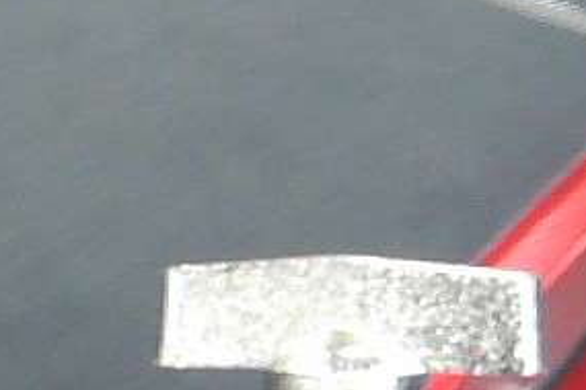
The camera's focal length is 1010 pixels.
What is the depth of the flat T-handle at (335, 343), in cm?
12.0
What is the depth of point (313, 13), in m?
0.65
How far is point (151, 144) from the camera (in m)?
0.54
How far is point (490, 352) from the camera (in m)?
0.11
